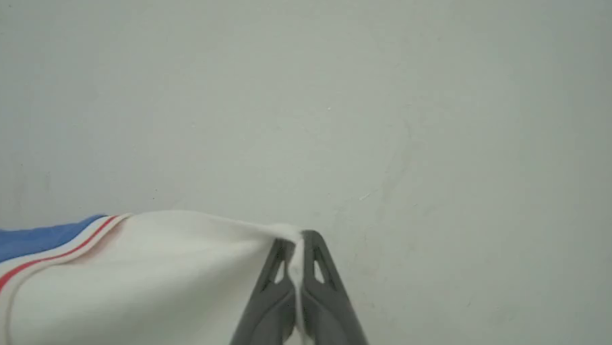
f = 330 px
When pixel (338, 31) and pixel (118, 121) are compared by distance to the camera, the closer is pixel (118, 121).
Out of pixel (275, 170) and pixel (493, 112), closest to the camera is pixel (275, 170).
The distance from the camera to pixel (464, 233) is 7.7 inches.
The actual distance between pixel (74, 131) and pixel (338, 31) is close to 7.9 inches.
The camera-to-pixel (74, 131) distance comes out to 7.6 inches.
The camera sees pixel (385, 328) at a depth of 7.8 inches.
